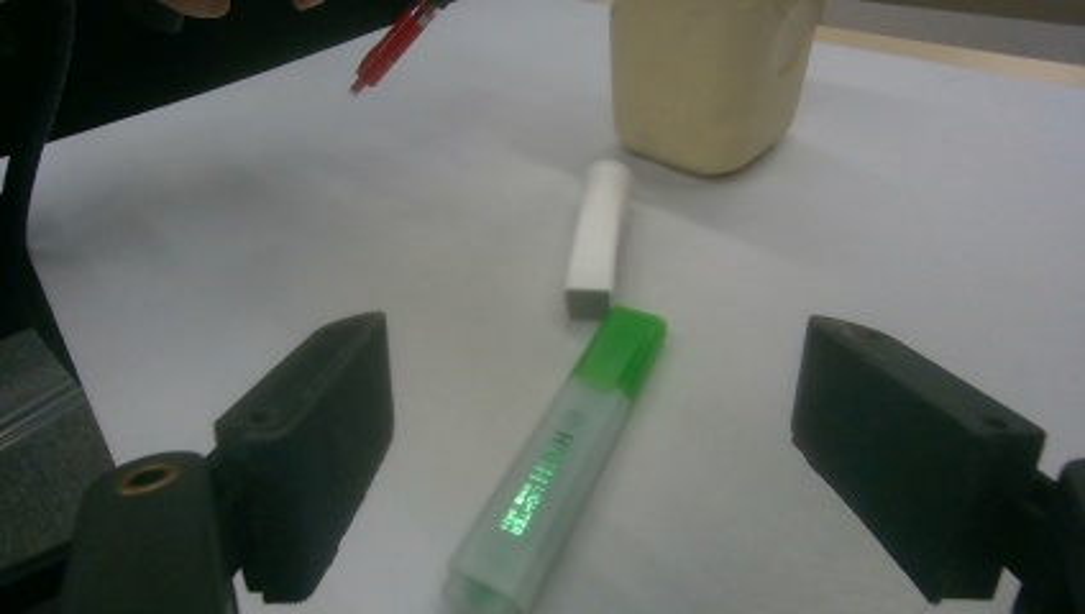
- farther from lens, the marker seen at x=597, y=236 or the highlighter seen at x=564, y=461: The marker
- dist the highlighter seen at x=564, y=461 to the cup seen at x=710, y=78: 19cm
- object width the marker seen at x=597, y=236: 2cm
